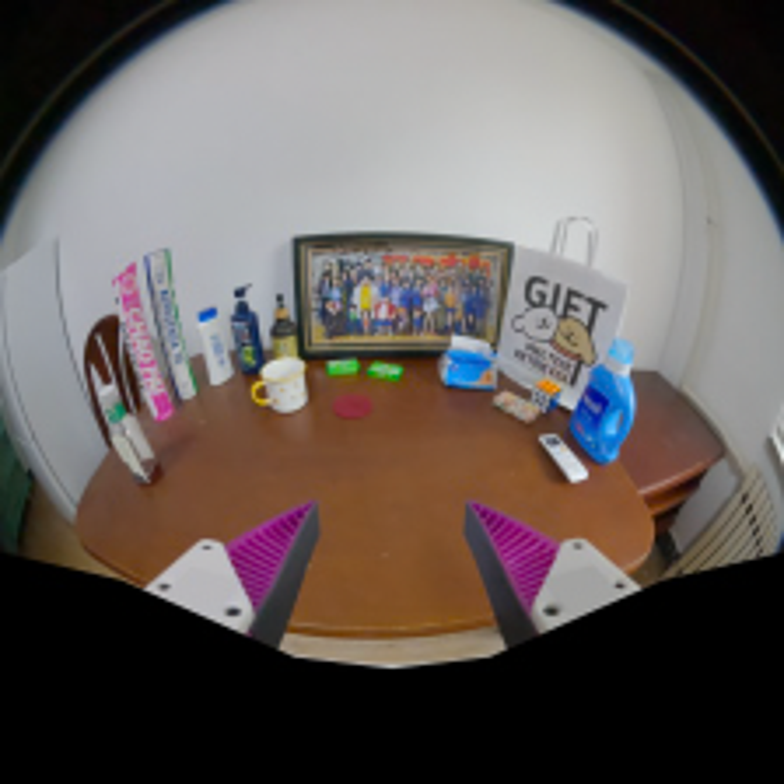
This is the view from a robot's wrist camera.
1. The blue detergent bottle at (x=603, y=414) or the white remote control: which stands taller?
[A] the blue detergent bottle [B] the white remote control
A
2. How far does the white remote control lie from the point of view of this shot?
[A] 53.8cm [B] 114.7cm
A
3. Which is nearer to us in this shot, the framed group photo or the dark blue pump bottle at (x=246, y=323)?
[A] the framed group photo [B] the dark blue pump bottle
B
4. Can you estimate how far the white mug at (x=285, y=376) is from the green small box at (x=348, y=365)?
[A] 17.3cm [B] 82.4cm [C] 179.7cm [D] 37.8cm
A
